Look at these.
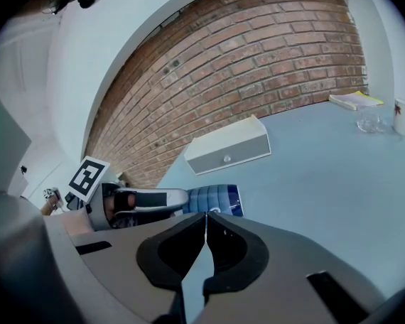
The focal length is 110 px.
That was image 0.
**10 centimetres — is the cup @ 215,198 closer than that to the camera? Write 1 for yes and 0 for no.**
0

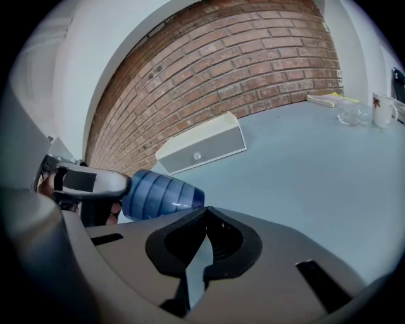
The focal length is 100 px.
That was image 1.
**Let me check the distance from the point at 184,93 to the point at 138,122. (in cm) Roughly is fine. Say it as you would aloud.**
forty-two centimetres

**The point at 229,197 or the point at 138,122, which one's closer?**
the point at 229,197

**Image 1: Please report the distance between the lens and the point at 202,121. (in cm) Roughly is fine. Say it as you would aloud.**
fifty-two centimetres

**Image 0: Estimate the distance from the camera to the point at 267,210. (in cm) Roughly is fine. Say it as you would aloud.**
seventeen centimetres

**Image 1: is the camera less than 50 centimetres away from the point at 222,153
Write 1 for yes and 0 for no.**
1

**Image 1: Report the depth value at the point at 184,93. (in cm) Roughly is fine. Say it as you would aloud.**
forty-four centimetres

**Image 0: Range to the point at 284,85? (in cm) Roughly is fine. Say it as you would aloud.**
thirty-six centimetres

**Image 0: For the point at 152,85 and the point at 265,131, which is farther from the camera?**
the point at 152,85

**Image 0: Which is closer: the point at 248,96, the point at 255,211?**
the point at 255,211

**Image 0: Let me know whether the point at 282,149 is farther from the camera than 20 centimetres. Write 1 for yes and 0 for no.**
1

